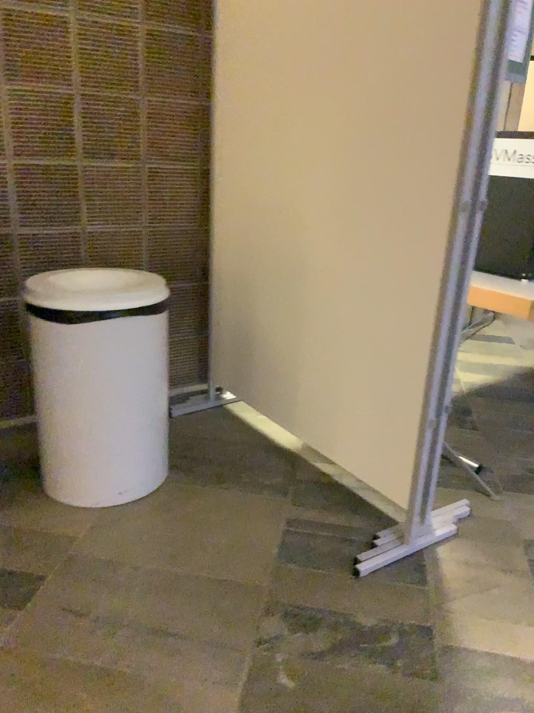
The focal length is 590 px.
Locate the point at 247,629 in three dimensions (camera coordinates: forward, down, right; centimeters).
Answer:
(151, 72, -5)

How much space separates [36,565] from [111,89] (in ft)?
5.58

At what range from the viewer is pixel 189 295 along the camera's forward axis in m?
2.74

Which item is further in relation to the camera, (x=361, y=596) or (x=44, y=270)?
(x=44, y=270)

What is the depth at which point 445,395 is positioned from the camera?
1.81 metres

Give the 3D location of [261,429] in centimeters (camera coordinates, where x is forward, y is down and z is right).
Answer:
(255, 34, -2)

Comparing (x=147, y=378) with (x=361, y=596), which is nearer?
(x=361, y=596)

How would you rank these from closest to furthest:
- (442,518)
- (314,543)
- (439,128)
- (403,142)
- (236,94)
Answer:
(439,128), (403,142), (314,543), (442,518), (236,94)

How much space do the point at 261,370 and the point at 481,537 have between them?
0.99 m

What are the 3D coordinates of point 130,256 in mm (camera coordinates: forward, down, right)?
(2514, -391, -573)

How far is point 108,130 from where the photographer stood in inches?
90.4

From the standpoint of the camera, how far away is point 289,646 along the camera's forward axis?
1471mm

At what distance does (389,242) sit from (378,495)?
0.83 m

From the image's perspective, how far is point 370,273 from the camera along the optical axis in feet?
5.83

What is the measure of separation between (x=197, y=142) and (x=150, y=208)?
0.35 m

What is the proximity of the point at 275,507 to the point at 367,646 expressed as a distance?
64cm

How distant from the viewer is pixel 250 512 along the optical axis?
6.58 ft

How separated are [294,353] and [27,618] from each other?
1.17 m

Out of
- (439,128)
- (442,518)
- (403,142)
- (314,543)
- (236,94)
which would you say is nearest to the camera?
(439,128)

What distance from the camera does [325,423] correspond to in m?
2.07

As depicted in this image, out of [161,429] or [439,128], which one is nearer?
[439,128]

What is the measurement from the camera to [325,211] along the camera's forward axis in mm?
1896

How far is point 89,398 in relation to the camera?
6.11 ft
